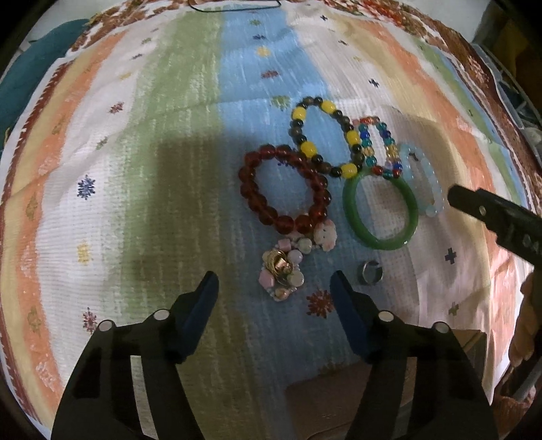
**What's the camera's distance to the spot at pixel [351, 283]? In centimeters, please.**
~14.2 centimetres

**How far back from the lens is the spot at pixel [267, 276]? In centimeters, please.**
~13.5 centimetres

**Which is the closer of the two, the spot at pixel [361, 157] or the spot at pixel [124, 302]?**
the spot at pixel [124, 302]

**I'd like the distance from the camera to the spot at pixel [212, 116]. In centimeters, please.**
~16.4 centimetres

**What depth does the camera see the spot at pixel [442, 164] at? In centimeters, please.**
~18.0 centimetres

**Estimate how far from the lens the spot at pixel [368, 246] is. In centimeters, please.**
~15.0 centimetres

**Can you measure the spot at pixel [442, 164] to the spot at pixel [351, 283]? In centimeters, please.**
~18.6 centimetres

